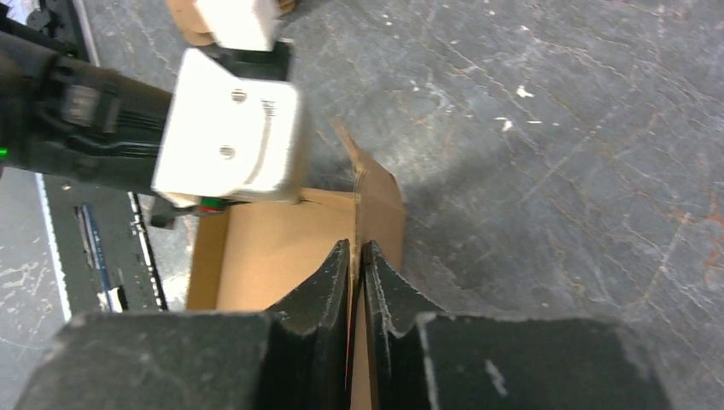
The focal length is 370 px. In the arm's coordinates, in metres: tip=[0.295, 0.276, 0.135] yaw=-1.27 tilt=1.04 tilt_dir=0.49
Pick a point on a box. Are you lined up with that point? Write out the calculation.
Box: at (265, 243)
Spot straight below the gripper: (412, 248)
Error right in the picture: about -0.123 m
Error up in the picture: about 0.005 m
Picture right, in the arm's axes = (cos(yaw), sin(yaw)) = (cos(-1.27), sin(-1.27)) = (0.296, -0.955)
Picture up, in the arm's axes = (-sin(yaw), cos(yaw)) = (0.955, 0.296)
Move = error right * picture right + error up * picture up = -0.123 * (0.296, -0.955) + 0.005 * (0.955, 0.296) = (-0.032, 0.119) m
Goal = tip + move = (0.295, 0.276) + (-0.032, 0.119) = (0.263, 0.395) m
Distance to move = sqrt((-0.032)^2 + 0.119^2) = 0.123 m
Lined up (within 0.02 m)? 0.123 >= 0.02, so no
